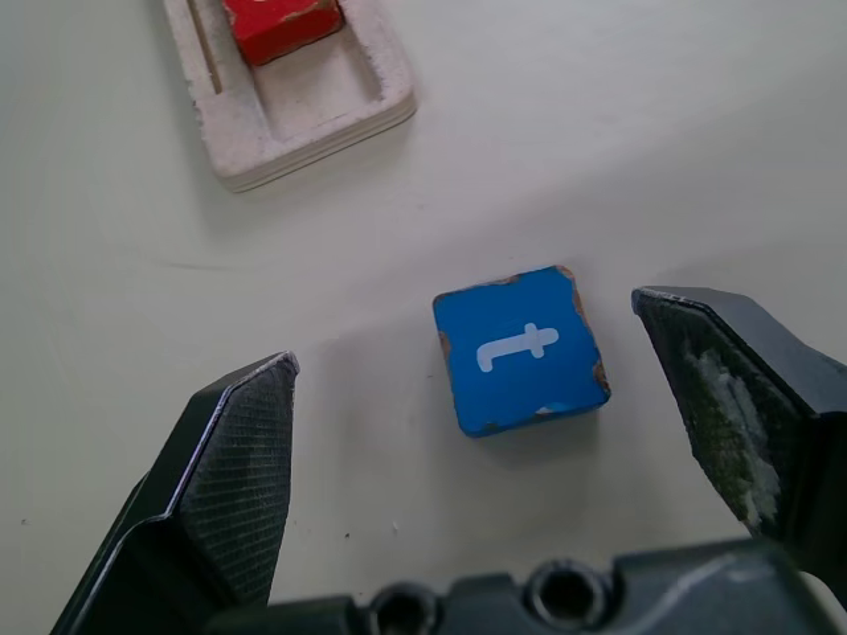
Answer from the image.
- Grasp planning: width of the small blue tile located at 522,356?
- Somewhere near 29 millimeters.
